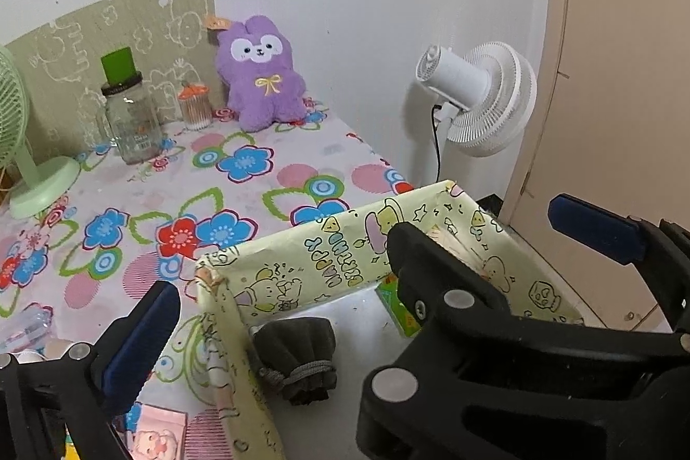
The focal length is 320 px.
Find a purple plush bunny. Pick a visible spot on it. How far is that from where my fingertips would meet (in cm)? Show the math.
Where the fingertips would meet: at (309, 276), depth ≈ 13.1 cm
Purple plush bunny: at (253, 53), depth ≈ 50.1 cm
Forward = object depth - fingertip depth = 50.1 - 13.1 = 37.0 cm
Right of the fingertips ≈ -9.6 cm
Down from the fingertips ≈ -27.0 cm
Straight-line distance = √(forward² + right² + down²) = √(37.0² + (-9.6)² + (-27.0)²) = 46.8 cm
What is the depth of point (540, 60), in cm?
87.4
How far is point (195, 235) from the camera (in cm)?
34.3
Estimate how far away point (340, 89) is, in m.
0.713
